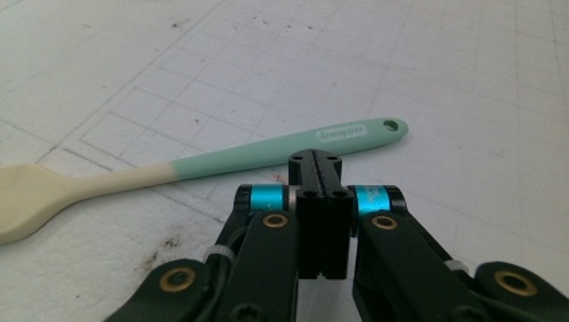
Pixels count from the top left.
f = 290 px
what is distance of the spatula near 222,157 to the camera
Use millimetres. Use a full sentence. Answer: The distance from the camera to the spatula near 222,157 is 127 mm.
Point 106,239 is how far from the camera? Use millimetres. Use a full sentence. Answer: Seen from the camera, point 106,239 lies at a depth of 110 mm.
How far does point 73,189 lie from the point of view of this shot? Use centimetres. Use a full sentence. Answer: The depth of point 73,189 is 11.8 cm.
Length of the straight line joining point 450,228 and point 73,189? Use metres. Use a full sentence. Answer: The straight-line distance between point 450,228 and point 73,189 is 0.154 m.
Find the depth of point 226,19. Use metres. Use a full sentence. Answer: The estimated depth of point 226,19 from the camera is 0.200 m.
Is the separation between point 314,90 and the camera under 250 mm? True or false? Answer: true
